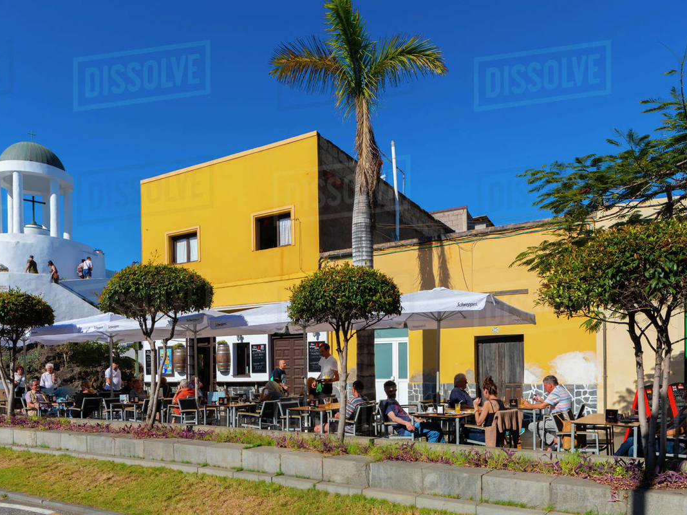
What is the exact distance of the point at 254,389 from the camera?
17.2 meters

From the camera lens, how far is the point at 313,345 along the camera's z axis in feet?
57.9

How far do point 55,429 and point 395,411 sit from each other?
6.50 meters

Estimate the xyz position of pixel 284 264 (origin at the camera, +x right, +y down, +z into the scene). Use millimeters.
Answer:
(-1855, 232, 18242)

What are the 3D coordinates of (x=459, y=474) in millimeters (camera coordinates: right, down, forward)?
(1254, 2346, 6342)

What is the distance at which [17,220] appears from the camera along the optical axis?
106 feet

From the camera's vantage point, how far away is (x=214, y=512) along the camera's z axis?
268 inches

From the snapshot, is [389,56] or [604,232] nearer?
[604,232]

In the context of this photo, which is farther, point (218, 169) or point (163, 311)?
point (218, 169)

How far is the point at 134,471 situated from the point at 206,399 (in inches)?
217

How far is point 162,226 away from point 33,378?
32.0 feet

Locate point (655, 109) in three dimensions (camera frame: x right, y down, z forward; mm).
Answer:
(4343, -2065, 8186)

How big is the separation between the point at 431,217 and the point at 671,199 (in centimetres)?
1781

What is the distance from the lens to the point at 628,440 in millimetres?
7666

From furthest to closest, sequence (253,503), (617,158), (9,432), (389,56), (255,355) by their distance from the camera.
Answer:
(255,355) → (389,56) → (9,432) → (617,158) → (253,503)

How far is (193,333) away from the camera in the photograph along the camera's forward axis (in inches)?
555

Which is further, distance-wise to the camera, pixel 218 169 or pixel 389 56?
pixel 218 169

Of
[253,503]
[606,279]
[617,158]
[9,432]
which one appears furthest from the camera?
[9,432]

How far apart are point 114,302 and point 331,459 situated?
5.25 m

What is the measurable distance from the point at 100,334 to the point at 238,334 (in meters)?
3.80

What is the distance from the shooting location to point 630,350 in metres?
12.9

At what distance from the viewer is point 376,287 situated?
26.9ft

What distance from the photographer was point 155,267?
34.1 feet
